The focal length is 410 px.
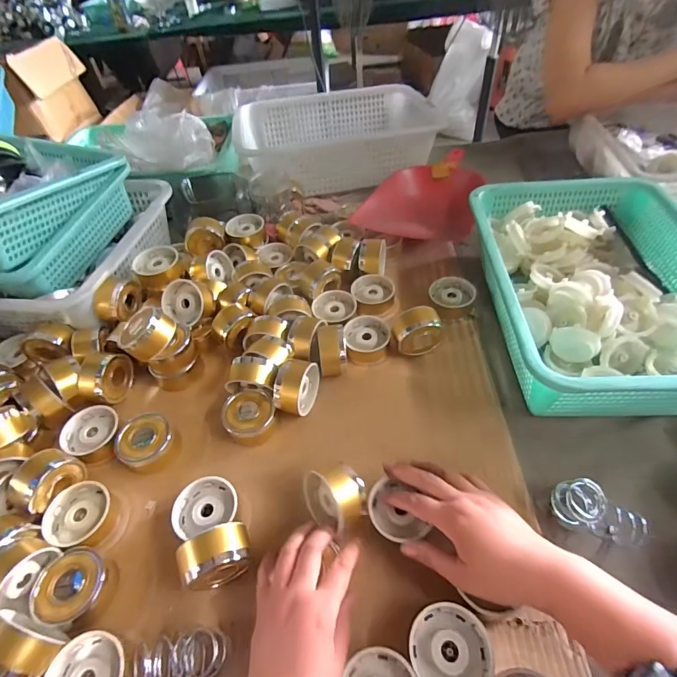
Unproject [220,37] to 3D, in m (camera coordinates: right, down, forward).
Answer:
(-0.646, -1.643, 2.235)

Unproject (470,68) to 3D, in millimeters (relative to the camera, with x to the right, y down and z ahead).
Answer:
(609, -1242, 1884)

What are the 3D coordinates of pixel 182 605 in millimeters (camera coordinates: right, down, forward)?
(-153, 262, 402)

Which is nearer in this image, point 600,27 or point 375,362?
point 375,362

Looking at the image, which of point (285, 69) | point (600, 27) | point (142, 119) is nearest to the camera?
point (142, 119)

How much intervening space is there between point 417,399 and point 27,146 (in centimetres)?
67.0

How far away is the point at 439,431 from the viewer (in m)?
0.503

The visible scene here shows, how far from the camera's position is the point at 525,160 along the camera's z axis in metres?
0.906

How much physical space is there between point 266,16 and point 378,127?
1611mm

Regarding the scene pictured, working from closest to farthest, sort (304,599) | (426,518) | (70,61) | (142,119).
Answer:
(304,599)
(426,518)
(142,119)
(70,61)

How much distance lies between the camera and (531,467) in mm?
471

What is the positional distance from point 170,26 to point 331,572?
2.666 m

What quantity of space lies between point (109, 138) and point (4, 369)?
17.04 inches

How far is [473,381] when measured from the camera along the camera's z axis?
21.49 inches

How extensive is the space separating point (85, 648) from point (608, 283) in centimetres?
70.0

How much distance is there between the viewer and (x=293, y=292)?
63.5 cm

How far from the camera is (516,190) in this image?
25.72 inches

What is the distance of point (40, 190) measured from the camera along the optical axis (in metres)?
0.522

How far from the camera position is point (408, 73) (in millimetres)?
2466

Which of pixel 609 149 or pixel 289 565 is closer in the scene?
pixel 289 565

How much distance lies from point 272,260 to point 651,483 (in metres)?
0.596

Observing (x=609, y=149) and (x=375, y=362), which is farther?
(x=609, y=149)

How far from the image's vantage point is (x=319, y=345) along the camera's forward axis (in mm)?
522
